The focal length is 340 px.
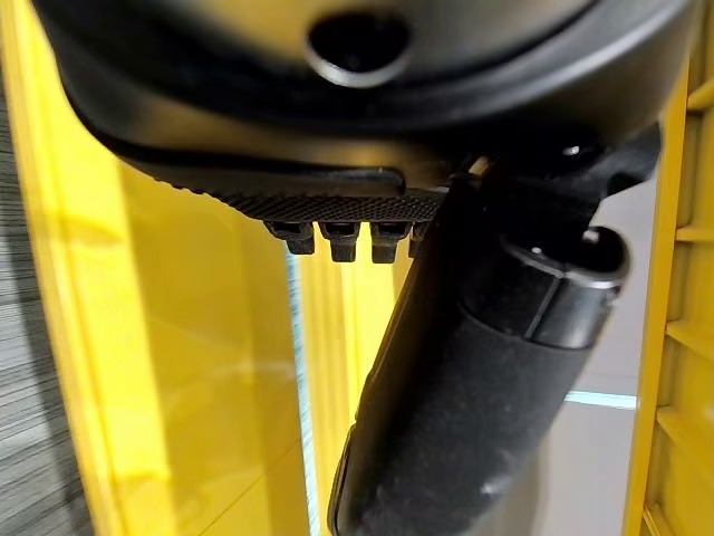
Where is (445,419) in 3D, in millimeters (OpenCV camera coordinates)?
(15, 28, 70)

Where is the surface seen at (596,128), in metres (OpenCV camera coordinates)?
(0.034, -0.024, 0.052)

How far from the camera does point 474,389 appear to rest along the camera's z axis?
0.067 metres

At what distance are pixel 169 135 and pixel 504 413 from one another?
0.076m

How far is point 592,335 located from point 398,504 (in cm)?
5.5

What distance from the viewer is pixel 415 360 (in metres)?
0.069

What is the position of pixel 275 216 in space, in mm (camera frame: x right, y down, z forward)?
(-28, -18, 93)

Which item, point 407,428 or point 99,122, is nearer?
point 99,122

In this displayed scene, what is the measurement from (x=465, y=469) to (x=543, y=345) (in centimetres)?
3.3

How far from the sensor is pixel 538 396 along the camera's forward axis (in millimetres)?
65

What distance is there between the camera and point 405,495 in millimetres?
77

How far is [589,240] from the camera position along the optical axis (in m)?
0.060

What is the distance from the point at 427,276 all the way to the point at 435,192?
0.073ft

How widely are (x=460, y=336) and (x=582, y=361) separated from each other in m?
0.023

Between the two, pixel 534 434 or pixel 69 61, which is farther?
pixel 534 434

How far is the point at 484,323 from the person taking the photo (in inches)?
2.42

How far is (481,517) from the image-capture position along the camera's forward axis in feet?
0.253

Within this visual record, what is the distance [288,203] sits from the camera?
0.283 ft

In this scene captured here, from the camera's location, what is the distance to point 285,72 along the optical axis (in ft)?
0.159
